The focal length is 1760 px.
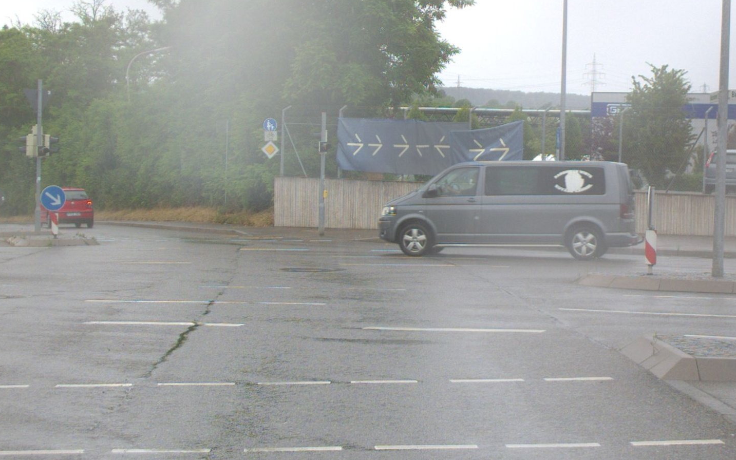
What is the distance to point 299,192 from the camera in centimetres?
5253

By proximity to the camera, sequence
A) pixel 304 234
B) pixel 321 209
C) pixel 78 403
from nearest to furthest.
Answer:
pixel 78 403 → pixel 304 234 → pixel 321 209

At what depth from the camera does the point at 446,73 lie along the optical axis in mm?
55269

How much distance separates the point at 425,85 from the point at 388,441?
44.8 m

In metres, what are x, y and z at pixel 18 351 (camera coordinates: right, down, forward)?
(-3.05, 1.06, 15.46)

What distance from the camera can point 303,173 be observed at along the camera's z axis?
54877mm

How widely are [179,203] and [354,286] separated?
5136 centimetres

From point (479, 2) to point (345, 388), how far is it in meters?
44.3

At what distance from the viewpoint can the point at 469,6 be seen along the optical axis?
184 feet

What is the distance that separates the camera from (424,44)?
5511 centimetres

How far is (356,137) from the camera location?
2001 inches

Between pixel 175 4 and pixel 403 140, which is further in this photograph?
pixel 175 4

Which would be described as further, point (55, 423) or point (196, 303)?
point (196, 303)

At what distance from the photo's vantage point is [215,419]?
10992 mm

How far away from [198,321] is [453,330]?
9.58 ft

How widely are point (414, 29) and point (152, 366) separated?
1576 inches

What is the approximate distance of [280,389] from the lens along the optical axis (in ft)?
41.5

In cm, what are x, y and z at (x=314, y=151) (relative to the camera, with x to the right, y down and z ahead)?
(-166, -242, 5472)

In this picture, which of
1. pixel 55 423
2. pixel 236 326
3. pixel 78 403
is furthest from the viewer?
pixel 236 326

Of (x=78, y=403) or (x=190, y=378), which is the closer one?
(x=78, y=403)

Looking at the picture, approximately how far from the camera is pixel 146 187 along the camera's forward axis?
79.8 meters

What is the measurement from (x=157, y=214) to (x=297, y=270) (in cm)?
4741

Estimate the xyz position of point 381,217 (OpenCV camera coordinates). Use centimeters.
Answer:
(40, -35, 5014)
